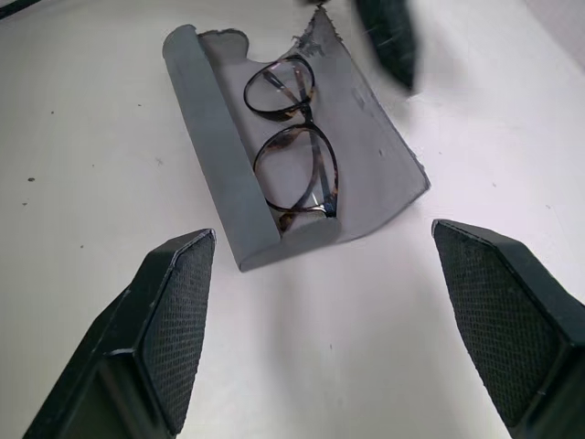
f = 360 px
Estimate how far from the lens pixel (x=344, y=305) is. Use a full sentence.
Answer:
The z-distance from the camera to pixel (x=344, y=305) is 189 mm.
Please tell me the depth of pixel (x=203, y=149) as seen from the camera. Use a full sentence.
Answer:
The estimated depth of pixel (x=203, y=149) from the camera is 201 mm.
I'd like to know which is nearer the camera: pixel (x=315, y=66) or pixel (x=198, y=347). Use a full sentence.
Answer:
The nearer to the camera, of pixel (x=315, y=66) and pixel (x=198, y=347), is pixel (x=198, y=347).
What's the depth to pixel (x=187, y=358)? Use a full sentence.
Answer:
From the viewpoint of this photo, pixel (x=187, y=358) is 76 mm away.
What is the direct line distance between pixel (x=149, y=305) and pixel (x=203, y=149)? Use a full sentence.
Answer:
The real-world distance between pixel (x=149, y=305) and pixel (x=203, y=149) is approximately 150 mm.
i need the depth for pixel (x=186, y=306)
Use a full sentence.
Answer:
Pixel (x=186, y=306) has a depth from the camera of 77 mm.
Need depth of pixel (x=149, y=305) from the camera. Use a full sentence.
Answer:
Pixel (x=149, y=305) is at a depth of 63 mm.
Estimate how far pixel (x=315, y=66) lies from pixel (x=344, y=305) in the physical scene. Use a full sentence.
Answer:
In the real scene, pixel (x=344, y=305) and pixel (x=315, y=66) are separated by 163 mm, point to point.
